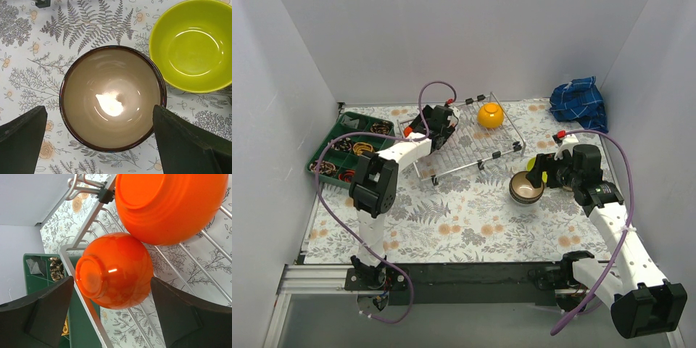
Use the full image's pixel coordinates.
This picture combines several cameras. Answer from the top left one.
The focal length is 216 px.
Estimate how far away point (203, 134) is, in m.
0.092
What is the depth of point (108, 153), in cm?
31.6
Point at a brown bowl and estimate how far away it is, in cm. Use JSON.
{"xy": [112, 97], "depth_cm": 28.7}
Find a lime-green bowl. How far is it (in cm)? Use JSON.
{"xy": [199, 44], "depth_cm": 28.7}
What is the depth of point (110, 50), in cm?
23.9
